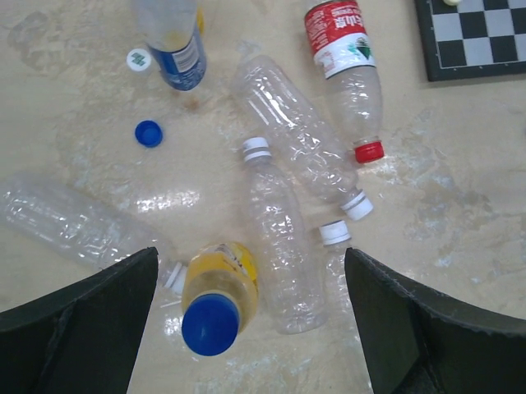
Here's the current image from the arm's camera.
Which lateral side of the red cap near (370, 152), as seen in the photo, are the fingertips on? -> left
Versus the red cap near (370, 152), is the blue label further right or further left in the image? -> left
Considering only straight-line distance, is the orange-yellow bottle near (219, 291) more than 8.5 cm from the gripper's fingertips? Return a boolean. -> false
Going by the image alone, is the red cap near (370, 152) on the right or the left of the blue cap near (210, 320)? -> right
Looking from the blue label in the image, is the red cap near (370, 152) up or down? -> down
